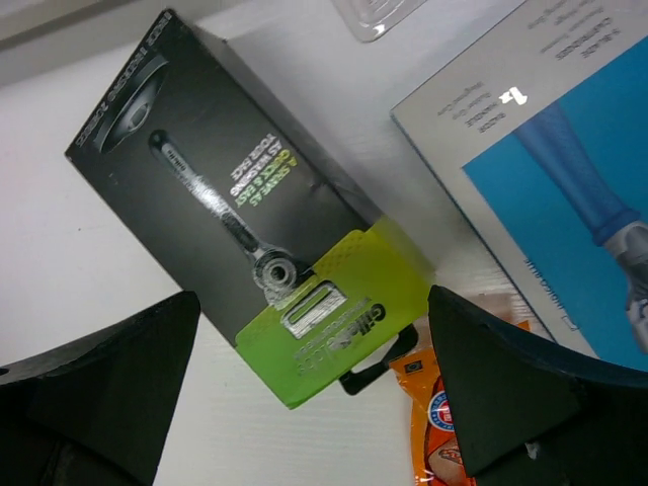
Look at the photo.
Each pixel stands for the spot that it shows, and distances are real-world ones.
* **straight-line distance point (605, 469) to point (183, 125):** 19.2 cm.
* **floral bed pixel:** Floral bed not found.
